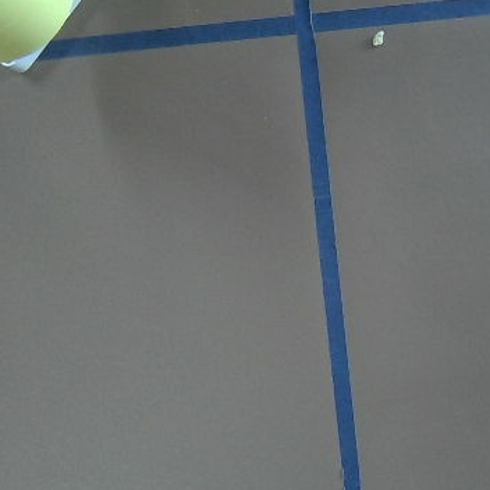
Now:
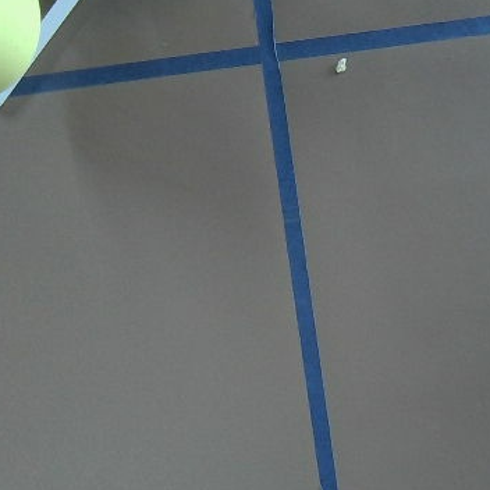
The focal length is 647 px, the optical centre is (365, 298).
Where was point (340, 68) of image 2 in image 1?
[377, 42]
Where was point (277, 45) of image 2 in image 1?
[314, 15]
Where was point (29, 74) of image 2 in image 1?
[58, 37]
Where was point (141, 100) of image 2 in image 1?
[171, 69]
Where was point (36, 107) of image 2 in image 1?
[64, 73]
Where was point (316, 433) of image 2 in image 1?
[340, 415]
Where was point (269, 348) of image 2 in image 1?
[294, 327]
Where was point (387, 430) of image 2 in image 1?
[412, 414]
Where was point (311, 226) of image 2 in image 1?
[341, 203]
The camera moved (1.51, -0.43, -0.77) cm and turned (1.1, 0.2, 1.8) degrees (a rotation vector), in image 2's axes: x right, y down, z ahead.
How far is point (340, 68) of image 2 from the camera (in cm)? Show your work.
Match in image 1: (377, 42)
Lens distortion: small
Corrected for the turn = (377, 42) rotated by (-1.1, -0.2, -1.8) degrees = (367, 56)
Shift in x = 367 - 340 = 27 px
Pixels from centre = 367 - 365 = 2 px
Depth = (focal length · move right - pixels from centre · move ahead) / shift = (647 · 1.51 - 2 · (-0.77)) / 27 = (976.97 - (-1.54)) / 27 = 978.51 / 27 = 36.2 cm
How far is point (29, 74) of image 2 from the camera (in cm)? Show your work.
Match in image 1: (58, 37)
Lens distortion: small
Corrected for the turn = (58, 37) rotated by (-1.1, -0.2, -1.8) degrees = (50, 61)
Shift in x = 50 - 29 = 21 px
Pixels from centre = 50 - 365 = -315 px
Depth = (focal length · move right - pixels from centre · move ahead) / shift = (647 · 1.51 - (-315) · (-0.77)) / 21 = (976.97 - 242.55) / 21 = 734.42 / 21 = 35.0 cm
